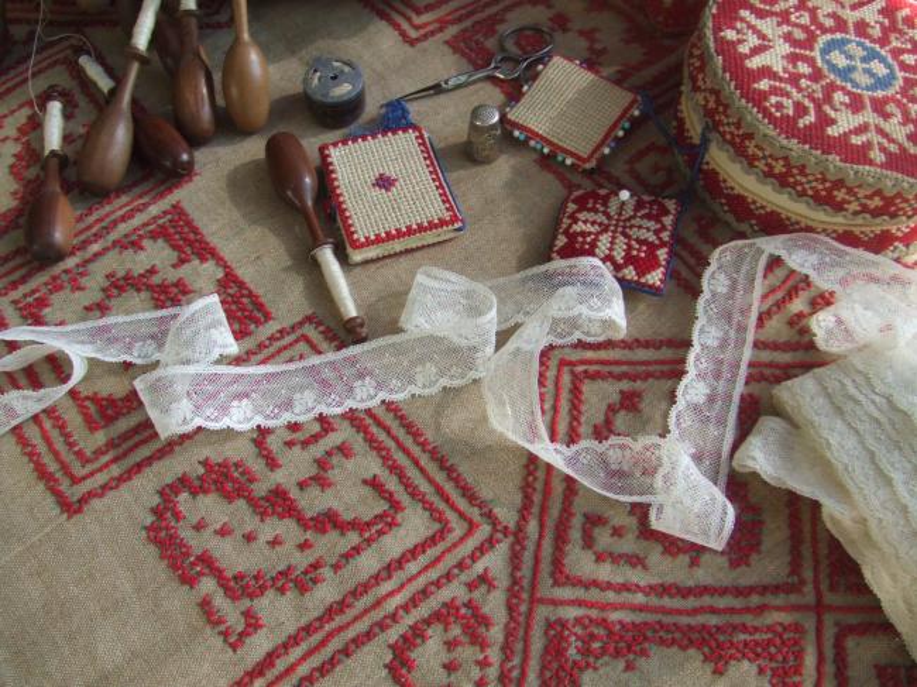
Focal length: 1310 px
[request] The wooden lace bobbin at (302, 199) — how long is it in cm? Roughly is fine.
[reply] 10
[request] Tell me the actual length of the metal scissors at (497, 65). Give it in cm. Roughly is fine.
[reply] 8
